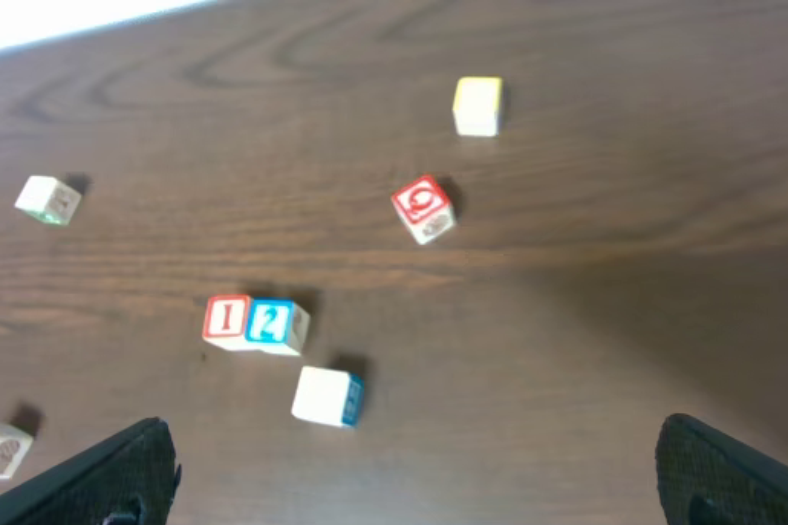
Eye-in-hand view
(1) How far is the block at (x=329, y=389) laterally from where the fingertips are, in millimetres? Return JSON. Count right as positive.
Solution: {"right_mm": -48}
(2) What's the camera depth reading for the block at (x=329, y=389), in millimetres? Return JSON.
Solution: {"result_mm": 296}
